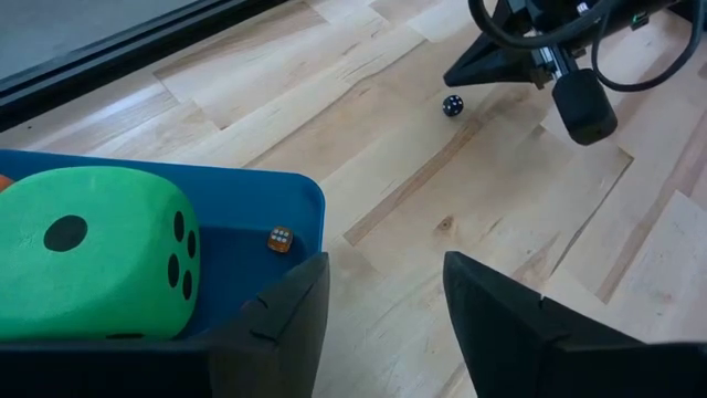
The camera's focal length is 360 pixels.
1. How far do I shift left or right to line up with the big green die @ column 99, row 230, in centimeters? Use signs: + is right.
-12.8
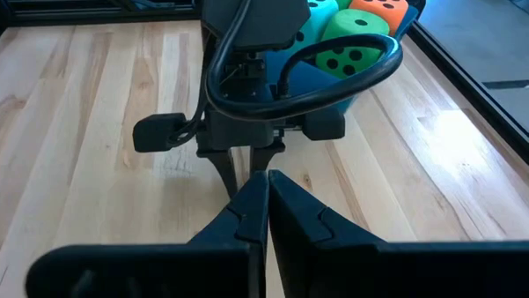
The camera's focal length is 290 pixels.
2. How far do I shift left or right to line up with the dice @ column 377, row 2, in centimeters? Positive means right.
+18.7
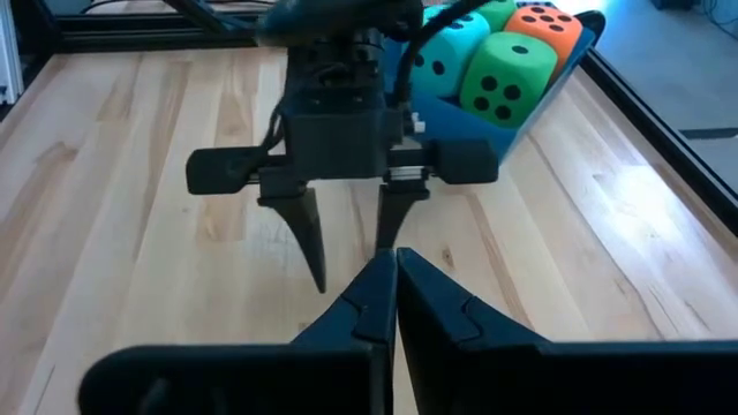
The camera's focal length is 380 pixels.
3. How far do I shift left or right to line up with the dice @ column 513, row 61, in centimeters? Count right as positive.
+13.5
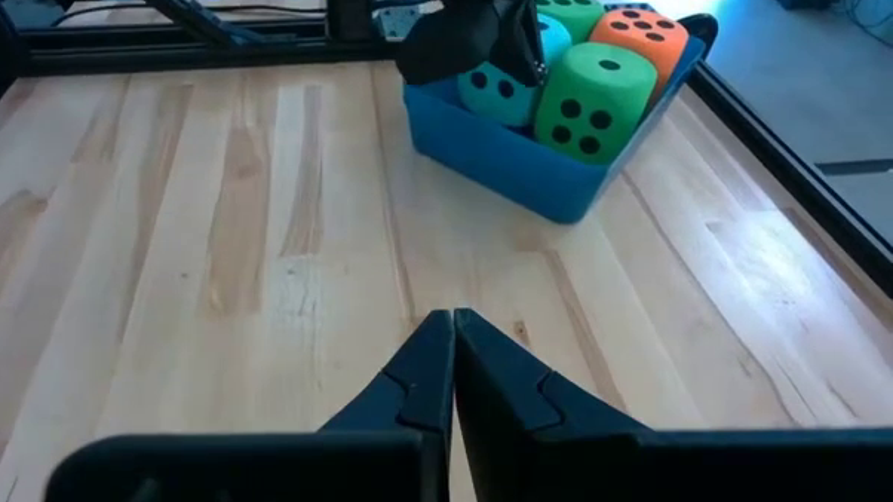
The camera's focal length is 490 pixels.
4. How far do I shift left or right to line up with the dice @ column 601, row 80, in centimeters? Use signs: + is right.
+13.4
